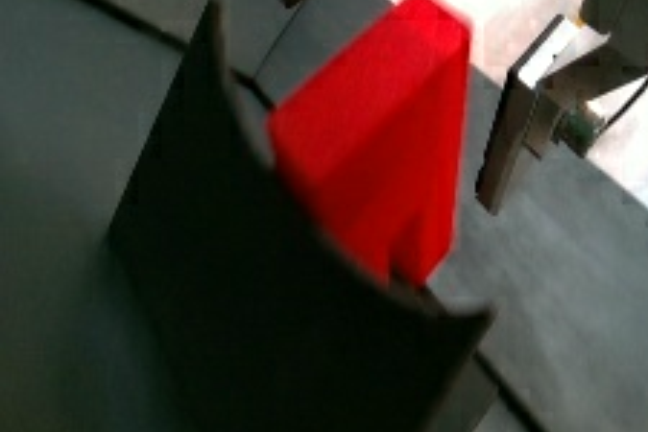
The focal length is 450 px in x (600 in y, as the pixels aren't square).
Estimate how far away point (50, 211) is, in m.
0.152
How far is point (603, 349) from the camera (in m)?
0.313
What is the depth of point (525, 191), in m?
0.390
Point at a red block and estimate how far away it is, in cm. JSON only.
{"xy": [370, 145], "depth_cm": 12.3}
